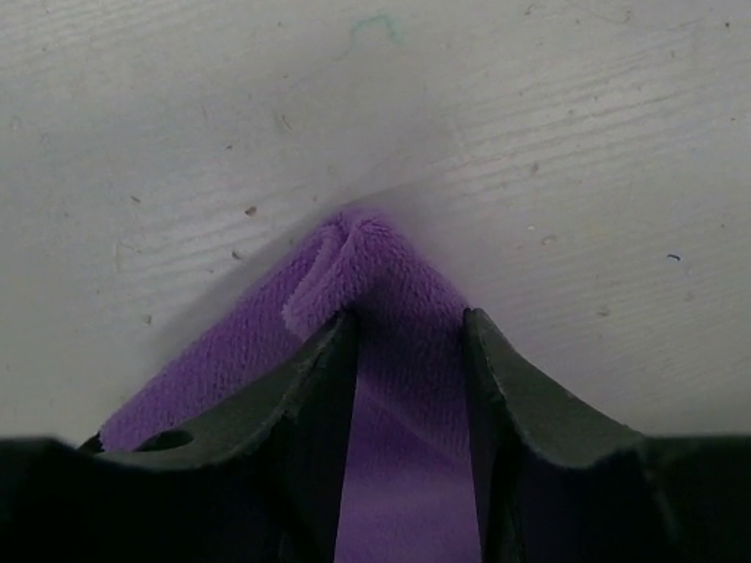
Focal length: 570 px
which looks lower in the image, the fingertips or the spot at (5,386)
The spot at (5,386) is lower in the image.
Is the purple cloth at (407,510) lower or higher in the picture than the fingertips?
The purple cloth at (407,510) is lower in the picture.
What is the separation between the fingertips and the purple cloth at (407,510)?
About 9.6 centimeters straight-line.
